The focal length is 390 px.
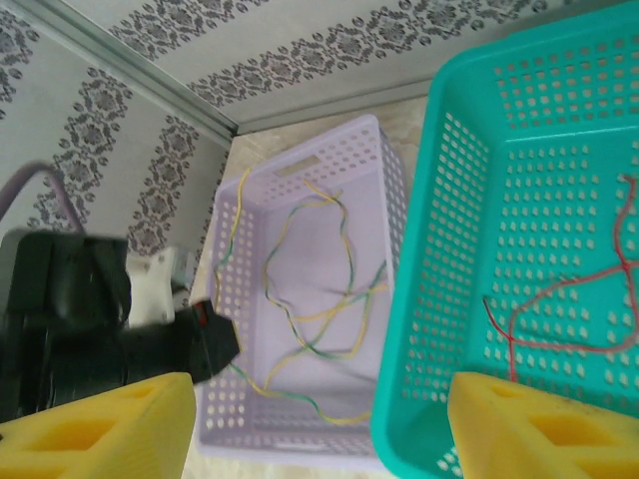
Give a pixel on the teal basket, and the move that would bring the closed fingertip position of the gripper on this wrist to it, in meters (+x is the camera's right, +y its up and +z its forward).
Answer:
(449, 200), offset (0.115, 0.074, 0.256)

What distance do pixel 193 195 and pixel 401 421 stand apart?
22.33 inches

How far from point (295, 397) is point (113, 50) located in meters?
0.56

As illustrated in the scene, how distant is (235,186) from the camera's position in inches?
21.22

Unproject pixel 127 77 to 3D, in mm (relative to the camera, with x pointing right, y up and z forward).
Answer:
(-304, 263, 614)

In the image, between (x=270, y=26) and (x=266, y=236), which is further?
(x=266, y=236)

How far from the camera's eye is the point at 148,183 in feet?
2.16

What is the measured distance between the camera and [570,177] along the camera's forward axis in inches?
14.08

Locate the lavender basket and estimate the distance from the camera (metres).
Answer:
(300,160), 0.483 metres

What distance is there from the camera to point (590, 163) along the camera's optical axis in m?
0.35

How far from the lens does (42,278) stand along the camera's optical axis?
230 mm

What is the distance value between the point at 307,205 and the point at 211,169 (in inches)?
11.67

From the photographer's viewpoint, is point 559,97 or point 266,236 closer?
point 559,97

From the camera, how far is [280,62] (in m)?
0.55

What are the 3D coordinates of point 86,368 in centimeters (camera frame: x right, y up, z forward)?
(-15.0, -8.0, 25.0)

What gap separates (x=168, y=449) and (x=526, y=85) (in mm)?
383

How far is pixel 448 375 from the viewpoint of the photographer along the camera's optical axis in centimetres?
34.5

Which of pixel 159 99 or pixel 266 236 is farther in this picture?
pixel 159 99

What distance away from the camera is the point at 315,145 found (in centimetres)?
45.9
